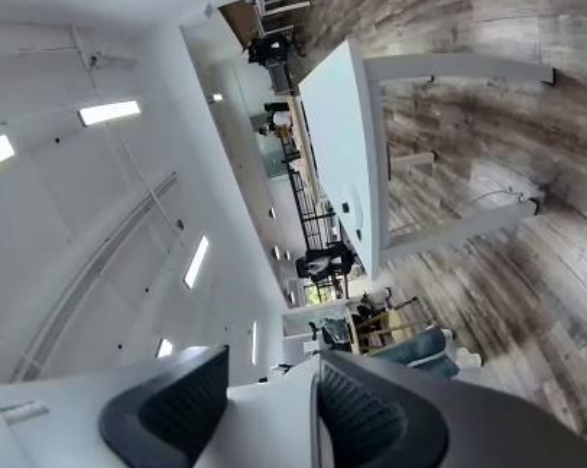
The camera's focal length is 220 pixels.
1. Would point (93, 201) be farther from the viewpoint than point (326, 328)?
No
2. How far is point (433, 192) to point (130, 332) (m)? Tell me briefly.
roughly 3.68m
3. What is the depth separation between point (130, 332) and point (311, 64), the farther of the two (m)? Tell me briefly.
My estimate is 1.23m.
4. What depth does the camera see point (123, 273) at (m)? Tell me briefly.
The camera is 2.50m from point (123, 273).
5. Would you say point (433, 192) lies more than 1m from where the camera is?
Yes
